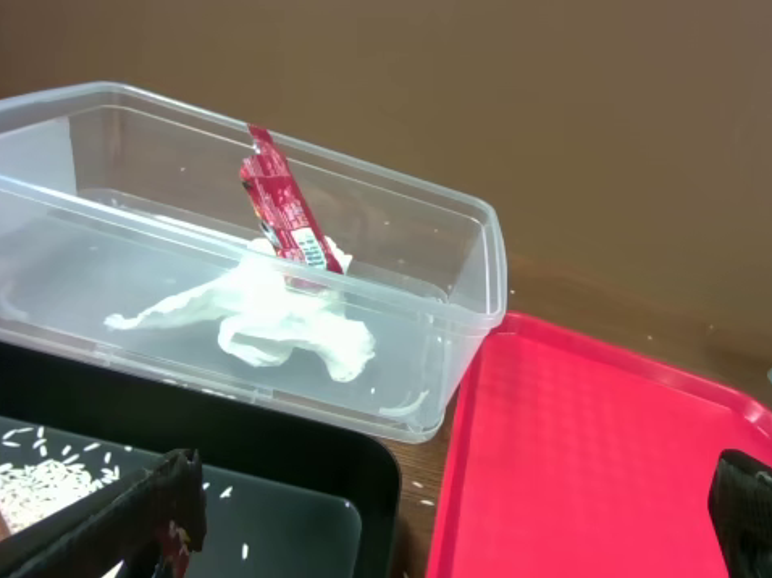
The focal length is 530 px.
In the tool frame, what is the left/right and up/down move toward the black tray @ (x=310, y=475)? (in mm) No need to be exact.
78 mm left, 134 mm down
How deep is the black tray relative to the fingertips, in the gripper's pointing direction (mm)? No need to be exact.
~133 mm
